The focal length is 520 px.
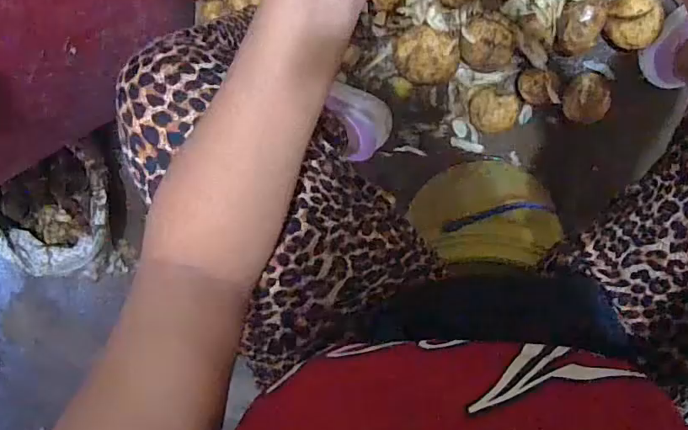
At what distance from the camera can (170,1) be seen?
0.695 metres

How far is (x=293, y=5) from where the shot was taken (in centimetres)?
26.3

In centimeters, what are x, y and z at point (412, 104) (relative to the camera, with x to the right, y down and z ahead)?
(10.1, -16.0, 74.6)

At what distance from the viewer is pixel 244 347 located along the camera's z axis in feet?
1.374

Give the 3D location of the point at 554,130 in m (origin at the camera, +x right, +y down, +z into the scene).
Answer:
(0.316, -0.116, 0.727)

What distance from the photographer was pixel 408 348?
0.947 feet

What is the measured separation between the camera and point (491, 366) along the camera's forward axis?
0.868 ft

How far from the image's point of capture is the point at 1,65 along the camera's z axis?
1.369 ft

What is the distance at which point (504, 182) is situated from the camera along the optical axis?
2.305 ft

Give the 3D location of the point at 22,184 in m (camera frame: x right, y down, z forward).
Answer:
(-0.650, -0.032, 0.914)

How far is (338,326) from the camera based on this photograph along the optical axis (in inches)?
15.84

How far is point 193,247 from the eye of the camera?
29.2 cm
